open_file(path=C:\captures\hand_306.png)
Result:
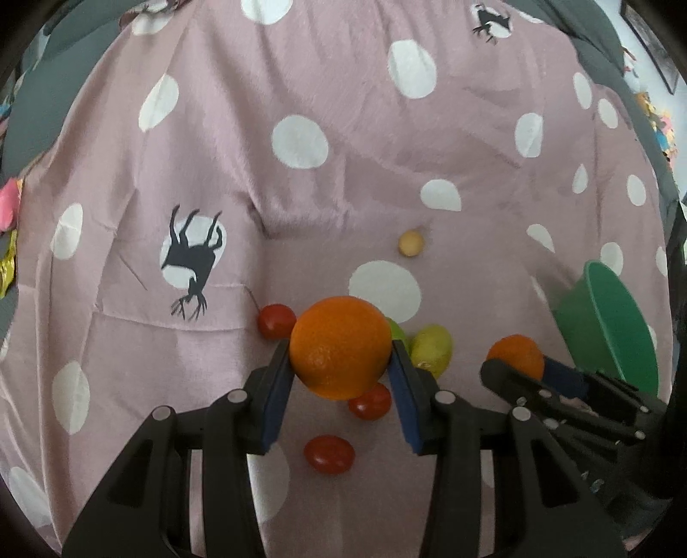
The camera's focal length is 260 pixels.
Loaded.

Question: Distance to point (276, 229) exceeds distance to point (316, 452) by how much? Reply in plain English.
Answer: Approximately 4.2 in.

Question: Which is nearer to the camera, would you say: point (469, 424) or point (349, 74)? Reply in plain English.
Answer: Point (469, 424) is nearer.

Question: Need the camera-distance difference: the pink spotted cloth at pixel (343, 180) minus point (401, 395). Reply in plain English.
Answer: The pink spotted cloth at pixel (343, 180) sits 7.0 in further back.

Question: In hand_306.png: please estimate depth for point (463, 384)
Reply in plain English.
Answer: That's 7.5 in.

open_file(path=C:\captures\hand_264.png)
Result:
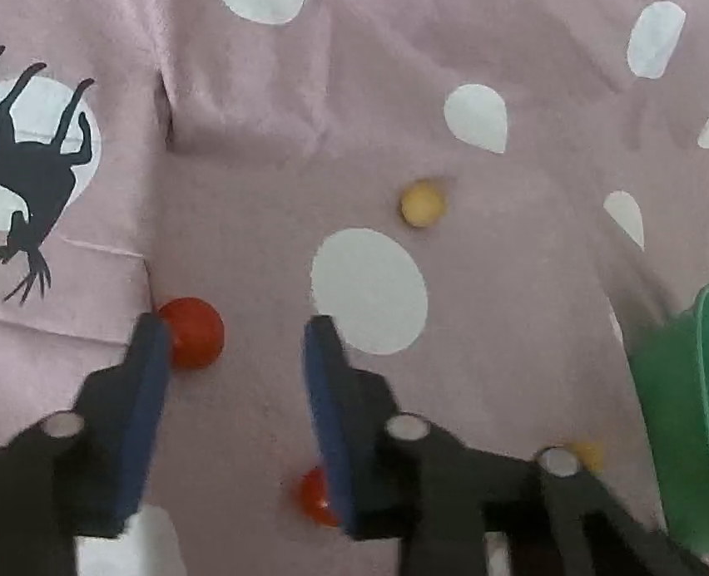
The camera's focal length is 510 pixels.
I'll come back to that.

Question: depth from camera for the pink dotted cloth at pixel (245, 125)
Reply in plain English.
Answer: The camera is 9.2 in from the pink dotted cloth at pixel (245, 125).

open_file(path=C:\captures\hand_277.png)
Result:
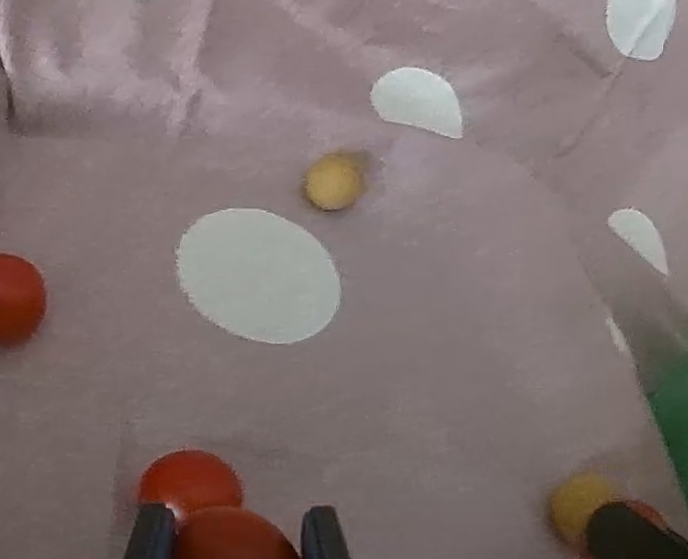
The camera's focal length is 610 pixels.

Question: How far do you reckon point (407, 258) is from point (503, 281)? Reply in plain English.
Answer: Close to 2.0 in.

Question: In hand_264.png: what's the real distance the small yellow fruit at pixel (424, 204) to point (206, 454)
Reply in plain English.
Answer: Looks like 7.0 in.

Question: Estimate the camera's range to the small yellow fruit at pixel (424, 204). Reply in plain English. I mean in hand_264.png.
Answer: It's about 11.2 in away.

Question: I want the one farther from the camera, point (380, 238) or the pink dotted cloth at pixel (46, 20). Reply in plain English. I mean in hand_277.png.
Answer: Farther: point (380, 238)

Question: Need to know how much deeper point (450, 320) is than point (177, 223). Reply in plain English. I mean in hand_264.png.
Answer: I'd say 2.5 in.

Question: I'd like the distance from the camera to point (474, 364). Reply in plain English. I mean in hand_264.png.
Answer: Estimated at 10.8 in.

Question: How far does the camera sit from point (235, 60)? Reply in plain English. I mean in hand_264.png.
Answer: 8.9 in, roughly.

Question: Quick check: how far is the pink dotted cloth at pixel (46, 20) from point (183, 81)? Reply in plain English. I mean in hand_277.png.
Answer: Best guess: 2.7 in.

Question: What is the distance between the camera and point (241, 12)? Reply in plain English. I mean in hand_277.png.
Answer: Around 11.8 in.

